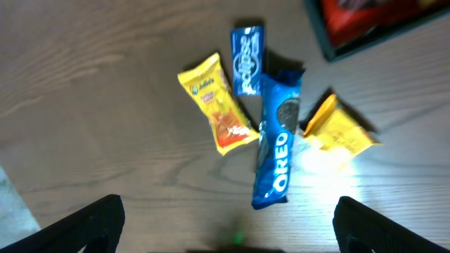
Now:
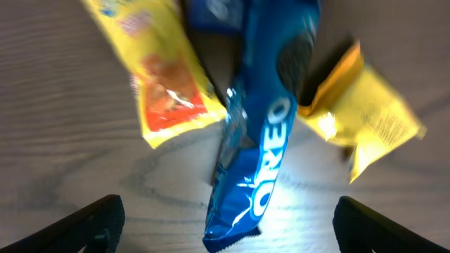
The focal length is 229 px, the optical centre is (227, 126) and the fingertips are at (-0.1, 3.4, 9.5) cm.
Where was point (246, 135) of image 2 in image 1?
[268, 150]
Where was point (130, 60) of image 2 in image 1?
[207, 113]
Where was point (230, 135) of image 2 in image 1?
[262, 148]
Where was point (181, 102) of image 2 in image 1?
[233, 133]
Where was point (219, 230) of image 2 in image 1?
[259, 198]
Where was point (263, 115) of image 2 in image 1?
[274, 141]
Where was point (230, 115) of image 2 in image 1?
[261, 138]
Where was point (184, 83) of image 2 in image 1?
[234, 124]
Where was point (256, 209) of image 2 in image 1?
[277, 188]
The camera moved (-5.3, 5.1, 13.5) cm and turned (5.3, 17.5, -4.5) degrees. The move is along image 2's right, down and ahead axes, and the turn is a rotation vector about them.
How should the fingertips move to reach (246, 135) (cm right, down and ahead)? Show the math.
Match in image 1: (268, 150)
Lens distortion: small
With the camera's turn undone = (268, 150) rotated by (-5.3, -17.5, 4.5) degrees = (195, 172)
Disparity in x = 195 - 246 = -51 px
Pixels from centre = 195 - 227 = -32 px
Depth = (focal length * move right - pixels from centre * move ahead) / disparity = (229 * (-5.3) - (-32) * 13.5) / (-51) = (-1213.7 - (-432)) / (-51) = -781.7 / (-51) = 15.3 cm
Right of the camera = (x - centre x) * depth / focal length = (246 - 227) * 15.3 / 229 = 1.3 cm
Down from the camera = (y - centre y) * depth / focal length = (135 - 126) * 15.3 / 229 = 0.6 cm
Offset = (right, down, depth) - fingertips = (1.3, 0.6, 15.3) - (-0.1, 3.4, 9.5) = (1.4, -2.8, 5.8) cm
Would the fingertips close on that exact spot? no
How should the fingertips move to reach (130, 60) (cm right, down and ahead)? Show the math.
Match in image 1: (207, 113)
Lens distortion: small
With the camera's turn undone = (207, 113) rotated by (-5.3, -17.5, 4.5) degrees = (133, 130)
Disparity in y = 130 - 60 = 70 px
Pixels from centre = 130 - 126 = 4 px
Depth = (focal length * move down - pixels from centre * move ahead) / disparity = (229 * 5.1 - 4 * 13.5) / 70 = (1167.9 - 54) / 70 = 1113.9 / 70 = 15.9 cm
Right of the camera = (x - centre x) * depth / focal length = (130 - 227) * 15.9 / 229 = -6.7 cm
Down from the camera = (y - centre y) * depth / focal length = (60 - 126) * 15.9 / 229 = -4.6 cm
Offset = (right, down, depth) - fingertips = (-6.7, -4.6, 15.9) - (-0.1, 3.4, 9.5) = (-6.6, -8.0, 6.4) cm
Would the fingertips close on that exact spot? no
